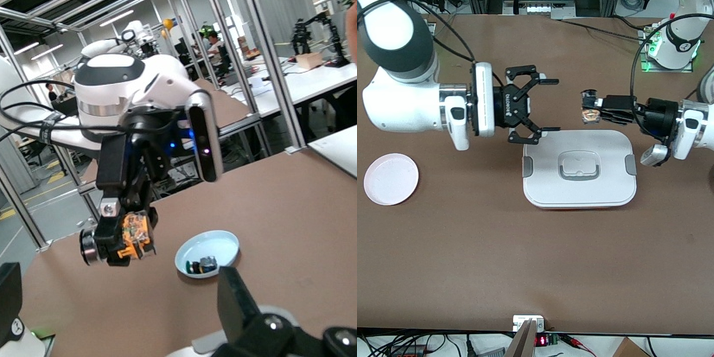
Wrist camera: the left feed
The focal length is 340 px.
[INFO] the held switch at column 125, row 236 depth (inches): 16.0
